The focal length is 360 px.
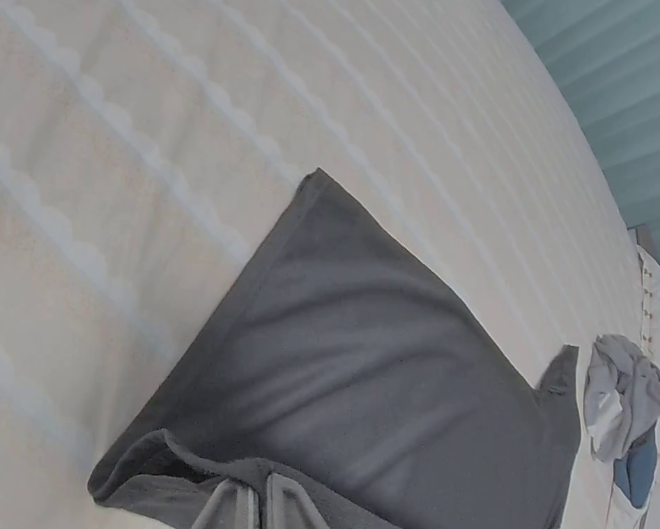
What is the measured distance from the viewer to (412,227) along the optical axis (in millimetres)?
351

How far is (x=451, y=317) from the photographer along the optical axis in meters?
0.346

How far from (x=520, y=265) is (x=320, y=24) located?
0.389 meters

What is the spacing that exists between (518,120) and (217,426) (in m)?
0.721

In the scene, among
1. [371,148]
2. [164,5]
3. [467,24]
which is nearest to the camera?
[164,5]

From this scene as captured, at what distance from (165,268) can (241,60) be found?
19.3cm

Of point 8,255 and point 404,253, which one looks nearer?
point 8,255

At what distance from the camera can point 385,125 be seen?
1.213 ft

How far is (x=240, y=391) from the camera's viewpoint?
0.207m

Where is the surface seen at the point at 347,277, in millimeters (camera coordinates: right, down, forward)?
(13, 10, 276)

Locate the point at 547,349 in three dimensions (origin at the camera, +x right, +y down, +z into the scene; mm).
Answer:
(321, 116, 492)

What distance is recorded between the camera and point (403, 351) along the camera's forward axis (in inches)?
11.66

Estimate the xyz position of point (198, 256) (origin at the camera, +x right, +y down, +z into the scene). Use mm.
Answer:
(-82, -6, 217)

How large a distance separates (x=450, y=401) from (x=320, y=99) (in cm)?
30.1

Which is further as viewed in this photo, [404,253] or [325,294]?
[404,253]

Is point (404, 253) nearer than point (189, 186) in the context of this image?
No

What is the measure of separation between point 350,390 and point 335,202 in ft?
0.470

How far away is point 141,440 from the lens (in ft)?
0.535

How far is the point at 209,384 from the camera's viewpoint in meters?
0.197

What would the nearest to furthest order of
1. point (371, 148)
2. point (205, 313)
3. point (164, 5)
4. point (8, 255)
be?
point (8, 255), point (205, 313), point (164, 5), point (371, 148)

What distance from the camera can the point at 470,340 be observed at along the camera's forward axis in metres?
0.360

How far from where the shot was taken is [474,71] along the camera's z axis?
0.582 metres

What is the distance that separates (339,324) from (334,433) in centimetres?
7.9
